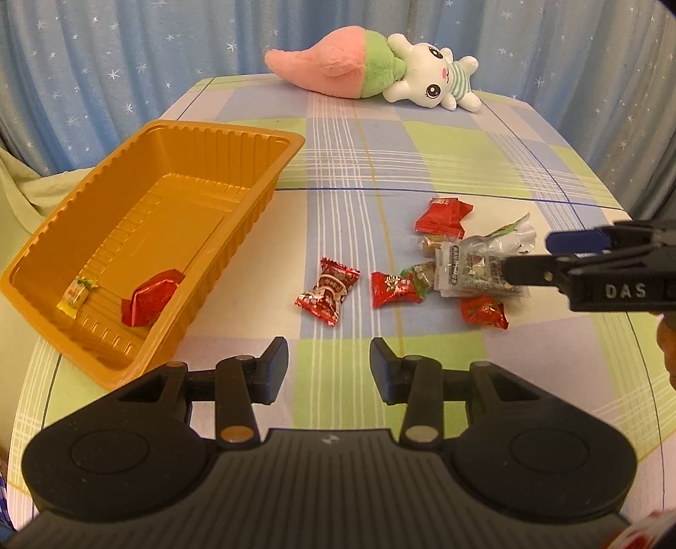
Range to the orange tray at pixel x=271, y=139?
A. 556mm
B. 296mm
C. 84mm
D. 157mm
B. 296mm

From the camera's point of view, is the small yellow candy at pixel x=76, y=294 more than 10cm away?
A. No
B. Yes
B. Yes

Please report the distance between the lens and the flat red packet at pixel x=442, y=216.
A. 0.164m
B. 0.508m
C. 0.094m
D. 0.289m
D. 0.289m

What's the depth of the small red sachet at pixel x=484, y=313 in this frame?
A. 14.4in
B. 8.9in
B. 8.9in

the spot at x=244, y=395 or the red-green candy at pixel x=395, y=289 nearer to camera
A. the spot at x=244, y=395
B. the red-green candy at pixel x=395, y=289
A. the spot at x=244, y=395

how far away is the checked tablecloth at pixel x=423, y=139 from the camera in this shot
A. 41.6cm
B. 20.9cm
A. 41.6cm

